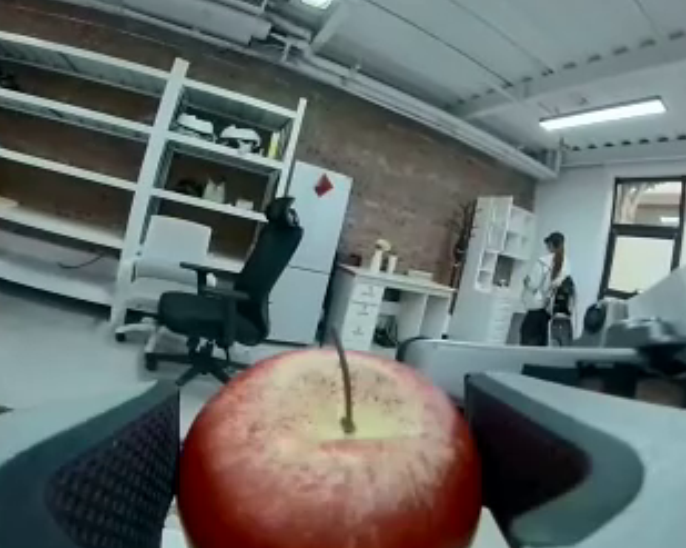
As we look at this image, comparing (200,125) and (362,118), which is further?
(362,118)

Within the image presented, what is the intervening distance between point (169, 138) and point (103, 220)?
1.10 meters

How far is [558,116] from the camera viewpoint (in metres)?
2.70

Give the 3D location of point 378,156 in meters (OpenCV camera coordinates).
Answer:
(0.404, -1.295, 3.512)

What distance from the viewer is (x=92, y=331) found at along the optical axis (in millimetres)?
1948

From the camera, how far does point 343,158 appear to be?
3349 millimetres

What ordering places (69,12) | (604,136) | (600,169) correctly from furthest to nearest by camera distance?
(600,169), (604,136), (69,12)

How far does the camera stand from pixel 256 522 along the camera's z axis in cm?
10.8

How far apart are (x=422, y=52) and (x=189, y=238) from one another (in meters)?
2.70

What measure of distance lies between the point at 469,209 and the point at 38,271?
4611mm

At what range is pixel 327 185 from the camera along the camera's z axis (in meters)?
2.69

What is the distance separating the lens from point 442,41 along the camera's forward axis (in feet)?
8.08

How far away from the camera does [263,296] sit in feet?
5.69

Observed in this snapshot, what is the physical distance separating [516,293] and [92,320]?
15.944 feet

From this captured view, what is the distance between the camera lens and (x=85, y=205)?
7.914 ft

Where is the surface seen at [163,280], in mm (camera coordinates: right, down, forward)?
(-1289, 78, 2229)

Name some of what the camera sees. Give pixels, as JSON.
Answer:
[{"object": "apple", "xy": [327, 491]}]
